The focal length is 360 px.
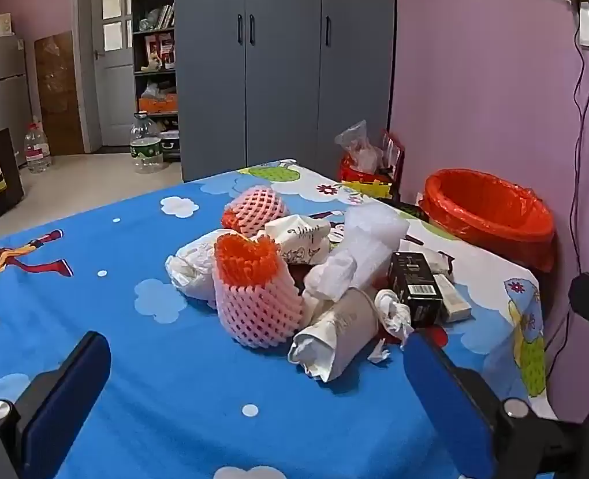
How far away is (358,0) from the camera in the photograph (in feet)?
5.163

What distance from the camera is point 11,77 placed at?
7.413ft

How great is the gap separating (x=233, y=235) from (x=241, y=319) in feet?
0.244

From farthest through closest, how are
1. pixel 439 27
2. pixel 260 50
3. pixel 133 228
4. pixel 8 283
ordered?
pixel 260 50
pixel 439 27
pixel 133 228
pixel 8 283

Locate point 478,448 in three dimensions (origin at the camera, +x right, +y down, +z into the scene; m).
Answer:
(0.045, 0.049, 0.065)

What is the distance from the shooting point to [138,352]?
0.979 ft

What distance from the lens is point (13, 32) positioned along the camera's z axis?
223.9 centimetres

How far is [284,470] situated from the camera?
0.690 feet

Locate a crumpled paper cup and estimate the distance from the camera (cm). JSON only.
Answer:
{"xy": [337, 332], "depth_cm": 28.6}

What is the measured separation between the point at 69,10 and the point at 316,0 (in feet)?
7.840

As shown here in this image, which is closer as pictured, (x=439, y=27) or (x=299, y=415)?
(x=299, y=415)

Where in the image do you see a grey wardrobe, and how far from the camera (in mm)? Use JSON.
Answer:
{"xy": [288, 29], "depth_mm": 1658}

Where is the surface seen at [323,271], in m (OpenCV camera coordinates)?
(0.026, 0.029, 0.316)

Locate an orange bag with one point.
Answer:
(490, 216)

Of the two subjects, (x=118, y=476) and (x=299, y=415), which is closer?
(x=118, y=476)

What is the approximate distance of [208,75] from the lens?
178.0cm

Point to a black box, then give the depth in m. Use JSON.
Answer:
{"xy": [418, 286], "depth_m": 0.345}

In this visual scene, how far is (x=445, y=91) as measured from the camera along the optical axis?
3.660 feet

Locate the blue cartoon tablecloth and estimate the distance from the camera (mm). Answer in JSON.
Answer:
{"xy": [155, 422], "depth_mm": 236}

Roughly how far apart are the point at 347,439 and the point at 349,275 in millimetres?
132

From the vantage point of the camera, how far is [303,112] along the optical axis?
1.894 m

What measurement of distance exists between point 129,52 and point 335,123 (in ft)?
7.139
